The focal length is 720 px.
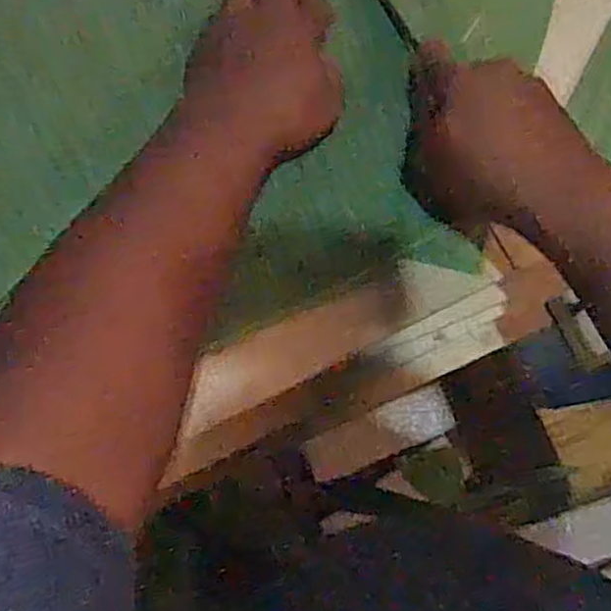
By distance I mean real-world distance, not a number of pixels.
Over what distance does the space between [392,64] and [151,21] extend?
0.587 ft

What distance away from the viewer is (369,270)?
47.7 cm

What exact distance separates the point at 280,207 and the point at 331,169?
45 mm

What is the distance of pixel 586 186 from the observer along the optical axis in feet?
1.295

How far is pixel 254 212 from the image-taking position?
468 millimetres

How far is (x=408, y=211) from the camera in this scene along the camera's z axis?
0.481 meters

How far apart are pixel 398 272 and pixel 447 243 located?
3.9 centimetres

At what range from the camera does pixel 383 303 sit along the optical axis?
1.556ft

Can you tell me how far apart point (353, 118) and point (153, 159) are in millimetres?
142

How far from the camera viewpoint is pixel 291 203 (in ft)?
1.557

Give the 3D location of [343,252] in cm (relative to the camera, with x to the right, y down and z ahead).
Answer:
(2.6, -3.6, 47.8)

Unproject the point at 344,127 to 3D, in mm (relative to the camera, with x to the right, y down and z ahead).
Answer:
(28, -124, 487)

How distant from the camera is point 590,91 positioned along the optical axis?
0.510m

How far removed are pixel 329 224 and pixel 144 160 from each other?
125 millimetres

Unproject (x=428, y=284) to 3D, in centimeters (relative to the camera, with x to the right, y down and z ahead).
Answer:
(8.2, -1.5, 47.4)

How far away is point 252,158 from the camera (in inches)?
18.47

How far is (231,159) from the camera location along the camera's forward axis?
46.4 cm
